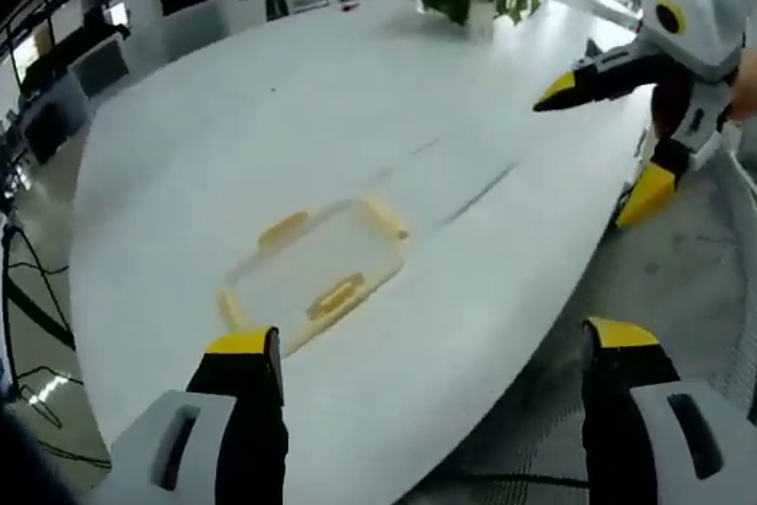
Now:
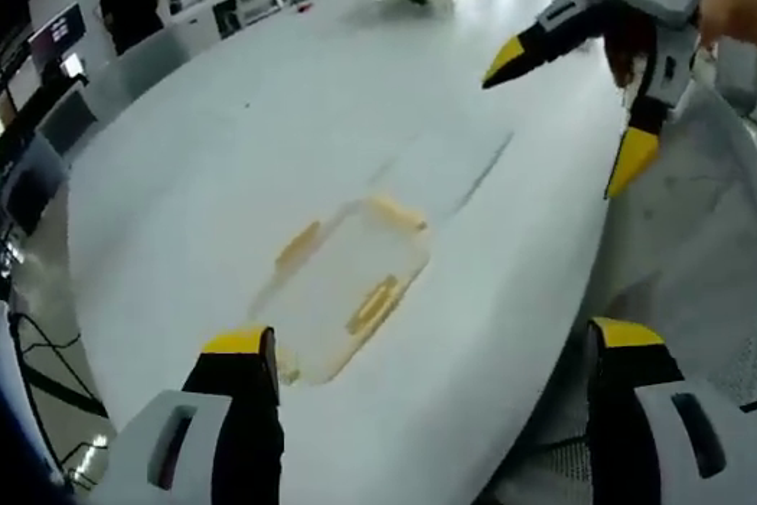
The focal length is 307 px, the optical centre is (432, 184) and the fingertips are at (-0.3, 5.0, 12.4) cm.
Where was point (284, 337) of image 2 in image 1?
[249, 308]
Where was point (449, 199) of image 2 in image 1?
[440, 214]
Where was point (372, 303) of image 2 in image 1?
[335, 296]
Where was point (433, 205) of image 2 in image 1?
[422, 217]
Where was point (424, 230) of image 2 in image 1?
[405, 238]
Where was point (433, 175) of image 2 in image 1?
[429, 189]
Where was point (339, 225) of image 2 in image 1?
[326, 220]
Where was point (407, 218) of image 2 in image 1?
[389, 224]
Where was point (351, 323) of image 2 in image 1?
[311, 310]
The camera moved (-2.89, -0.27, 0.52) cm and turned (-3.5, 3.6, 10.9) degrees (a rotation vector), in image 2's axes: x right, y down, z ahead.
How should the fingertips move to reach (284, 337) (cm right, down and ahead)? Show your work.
Match in image 1: (249, 308)
Lens distortion: too large to triangulate
Estimated depth ≈ 22.7 cm
Right of the camera ≈ -13.2 cm
Down from the camera ≈ 13.7 cm
Offset = (right, down, depth) - fingertips = (-13.2, 13.7, 22.7) - (-0.3, 5.0, 12.4) = (-12.9, 8.7, 10.3) cm
Is that point where the fingertips would close? no
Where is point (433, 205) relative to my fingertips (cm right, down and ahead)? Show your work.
Match in image 1: (422, 217)
Lens distortion: small
Corrected for the turn = (422, 217) rotated by (3.5, -3.6, -10.9) degrees = (407, 201)
Shift in x = 407 - 433 = -26 px
Pixels from centre = 407 - 432 = -25 px
Depth = (focal length × move right - pixels from centre × move ahead) / shift = (307 × (-2.89) - (-25) × 0.52) / (-26) = (-887.23 - (-13)) / (-26) = -874.23 / (-26) = 33.6 cm
Right of the camera = (x - centre x) × depth / focal length = (433 - 432) × 33.6 / 307 = 0.1 cm
Down from the camera = (y - centre y) × depth / focal length = (205 - 184) × 33.6 / 307 = 2.3 cm
Offset = (right, down, depth) - fingertips = (0.1, 2.3, 33.6) - (-0.3, 5.0, 12.4) = (0.4, -2.7, 21.2) cm
Is that point where the fingertips would close? no
